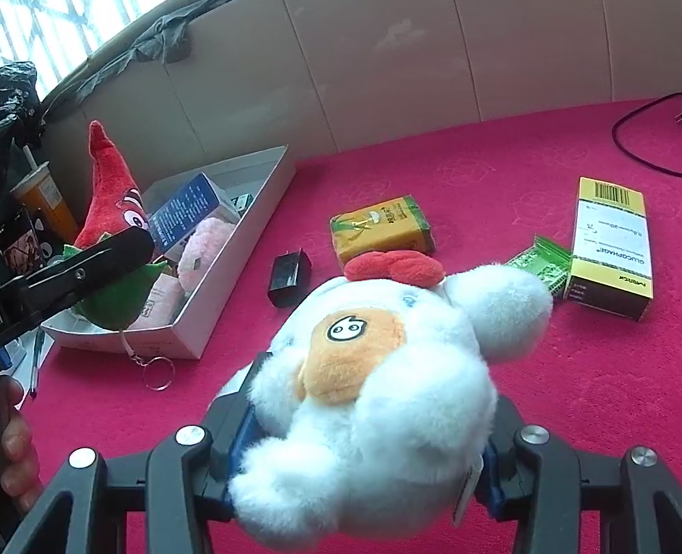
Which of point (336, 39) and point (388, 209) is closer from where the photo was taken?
point (388, 209)

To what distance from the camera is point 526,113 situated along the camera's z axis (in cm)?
43.2

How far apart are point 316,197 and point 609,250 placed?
313 millimetres

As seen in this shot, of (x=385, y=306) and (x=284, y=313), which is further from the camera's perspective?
(x=284, y=313)

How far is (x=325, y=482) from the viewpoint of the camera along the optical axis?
0.067m

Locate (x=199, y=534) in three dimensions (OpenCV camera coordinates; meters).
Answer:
(-0.024, 0.044, 0.052)

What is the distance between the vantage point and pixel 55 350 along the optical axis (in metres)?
0.382

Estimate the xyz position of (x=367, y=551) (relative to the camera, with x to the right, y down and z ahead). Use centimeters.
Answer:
(1.1, 13.5, 15.5)

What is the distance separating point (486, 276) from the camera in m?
0.111

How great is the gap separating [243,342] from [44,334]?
352 millimetres

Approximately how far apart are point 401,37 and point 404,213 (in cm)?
25.6

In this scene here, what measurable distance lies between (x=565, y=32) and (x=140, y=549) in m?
0.651

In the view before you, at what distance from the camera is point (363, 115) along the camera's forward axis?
1.559 ft

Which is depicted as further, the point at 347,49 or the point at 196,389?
the point at 347,49

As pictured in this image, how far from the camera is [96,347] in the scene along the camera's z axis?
1.094 feet

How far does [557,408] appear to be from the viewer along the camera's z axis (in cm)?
17.4

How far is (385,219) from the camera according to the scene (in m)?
0.304
